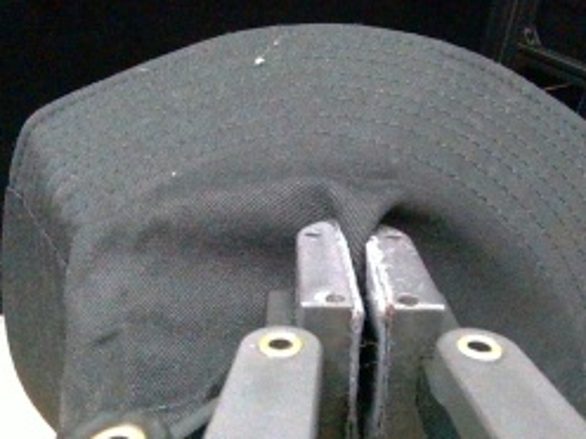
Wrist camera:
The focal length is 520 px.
Please tell me the depth of the spot at (492,20) as seen from the camera. [meters] Tell me briefly.
Roughly 1.29 m.
What depth would a depth sensor at the camera report for the spot at (561,41) in meters? Tell me briefly.
1.24 m or so.
Can you tell how far the spot at (542,5) is from the camera in meters? Tell me briefly.
About 1.25 m.
How far away from the viewer does the spot at (34,50) sit in meters? Answer in a sentence.
The spot at (34,50) sits about 0.94 m away.
distance camera the spot at (480,41)
[meters] Tell me briefly.
Roughly 1.34 m.
